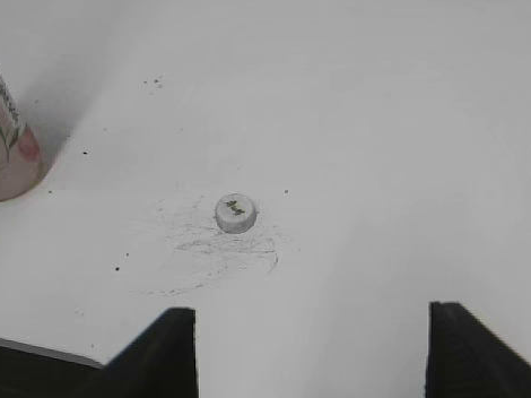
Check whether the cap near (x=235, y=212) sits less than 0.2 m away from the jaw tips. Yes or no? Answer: no
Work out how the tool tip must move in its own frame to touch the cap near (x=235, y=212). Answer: 0.055 m to the left, then 0.085 m down, then 0.287 m forward
